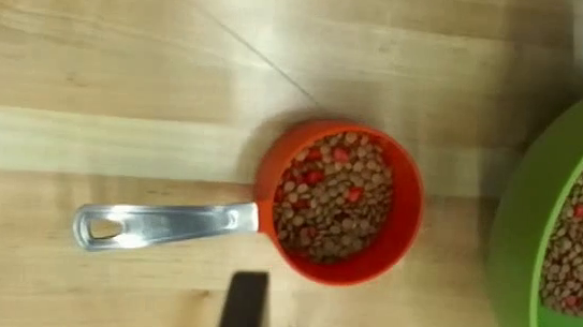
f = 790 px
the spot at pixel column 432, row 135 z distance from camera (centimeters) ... 39
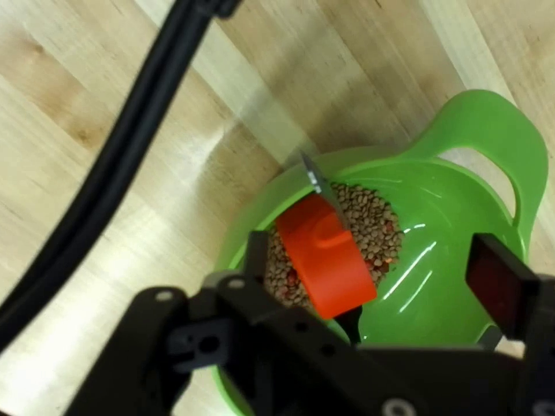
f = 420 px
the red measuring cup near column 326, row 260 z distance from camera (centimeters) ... 22
